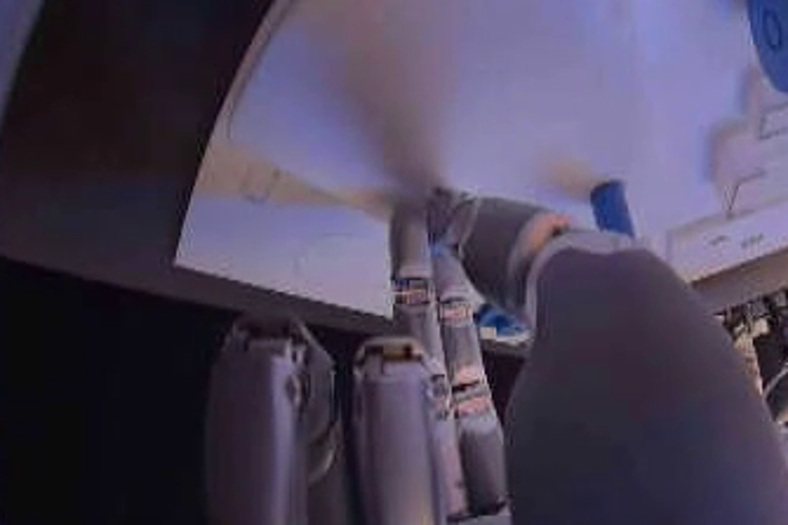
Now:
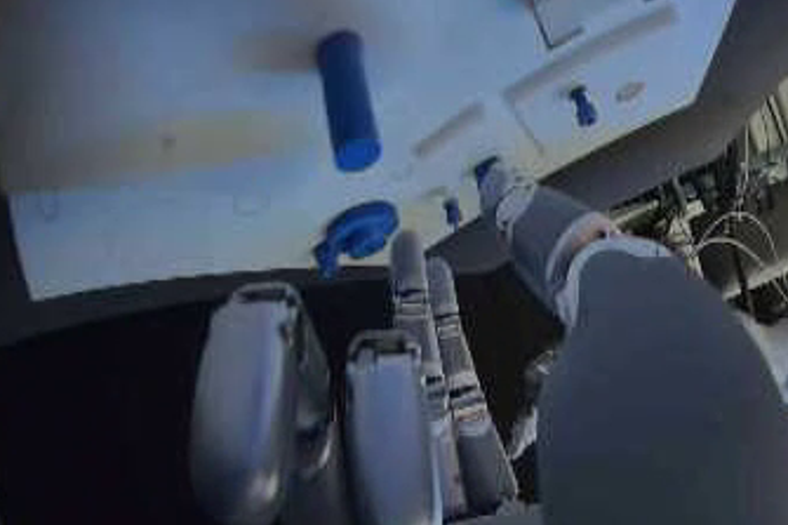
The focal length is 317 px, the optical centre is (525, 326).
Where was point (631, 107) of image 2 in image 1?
[745, 250]
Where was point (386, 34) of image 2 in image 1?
[624, 181]
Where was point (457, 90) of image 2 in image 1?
[641, 228]
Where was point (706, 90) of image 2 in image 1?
out of view
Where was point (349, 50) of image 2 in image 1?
[618, 197]
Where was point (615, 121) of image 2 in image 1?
[730, 259]
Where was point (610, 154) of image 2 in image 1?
[713, 281]
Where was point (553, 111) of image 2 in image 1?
[694, 251]
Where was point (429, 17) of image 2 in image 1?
[655, 178]
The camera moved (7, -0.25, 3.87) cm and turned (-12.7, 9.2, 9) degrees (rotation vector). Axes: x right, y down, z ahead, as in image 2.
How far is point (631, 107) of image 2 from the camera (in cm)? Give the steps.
Same point in image 1: (745, 250)
Lens distortion: too large to triangulate
Depth by eye ≈ 24.0 cm
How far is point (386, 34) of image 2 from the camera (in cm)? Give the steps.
Same point in image 1: (624, 181)
Lens distortion: too large to triangulate
Depth by eye ≈ 9.9 cm
